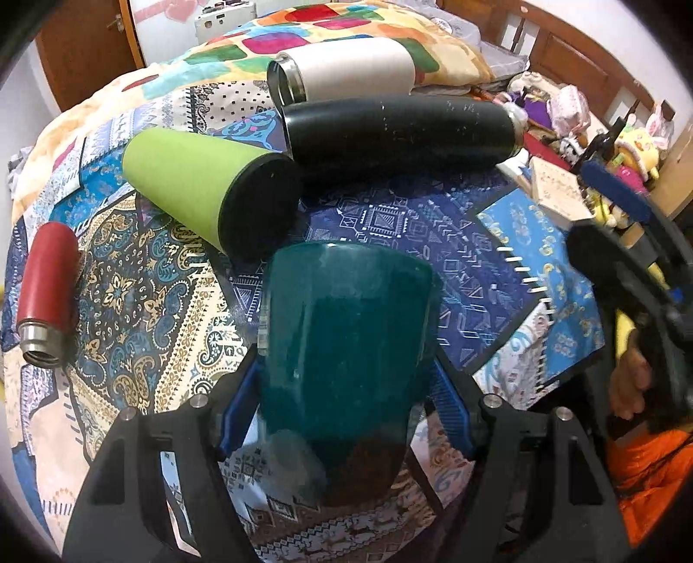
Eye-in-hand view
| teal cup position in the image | (346, 346) |
